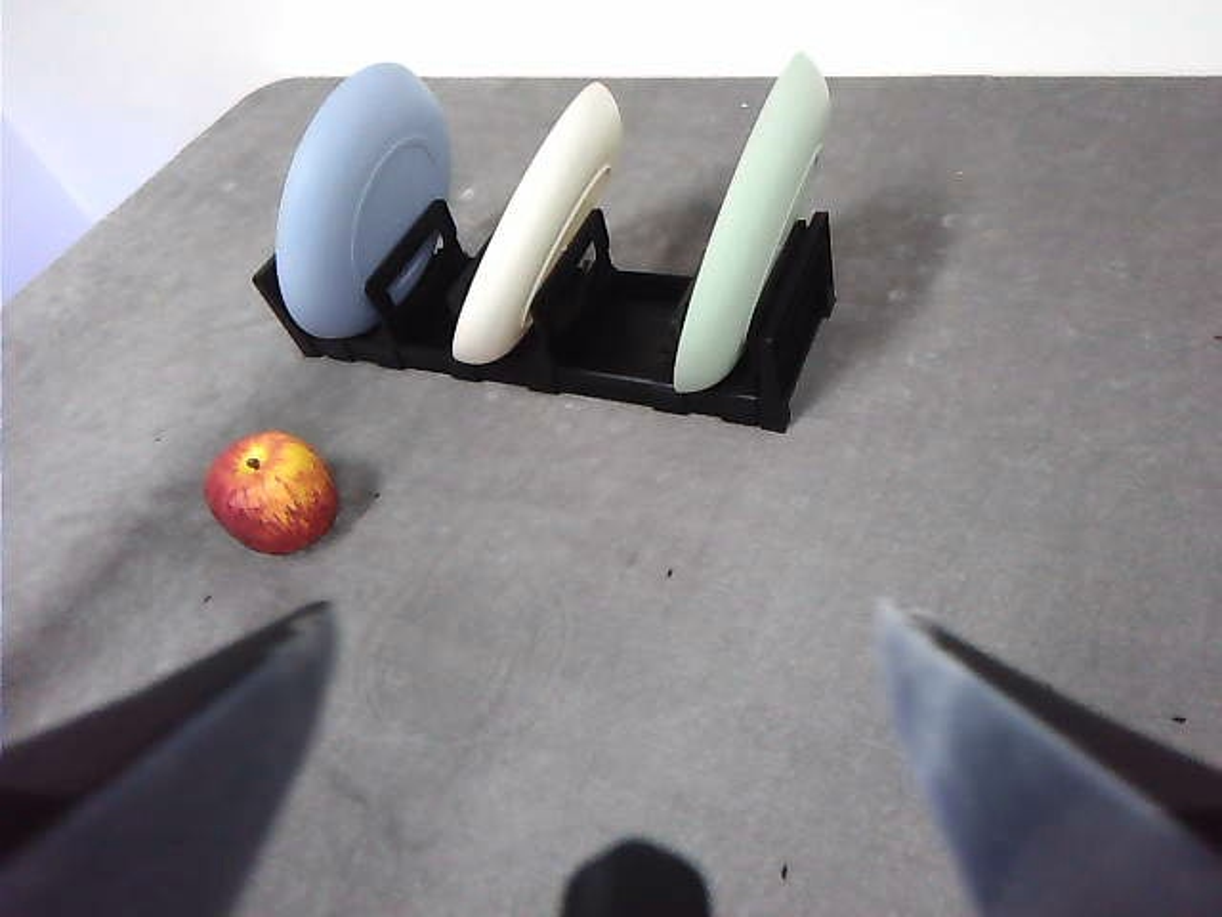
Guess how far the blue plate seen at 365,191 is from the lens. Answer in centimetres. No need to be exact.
Looks like 54 centimetres.
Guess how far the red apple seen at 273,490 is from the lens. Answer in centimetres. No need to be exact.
Looks like 52 centimetres.
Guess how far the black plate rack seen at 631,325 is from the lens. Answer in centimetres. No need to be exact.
Looks like 61 centimetres.
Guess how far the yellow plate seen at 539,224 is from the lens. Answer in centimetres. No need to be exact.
Looks like 48 centimetres.
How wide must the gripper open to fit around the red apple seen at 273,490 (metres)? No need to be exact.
About 0.08 metres across.
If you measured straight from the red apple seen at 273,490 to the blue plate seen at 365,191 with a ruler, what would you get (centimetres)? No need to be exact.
Straight line: 19 centimetres.
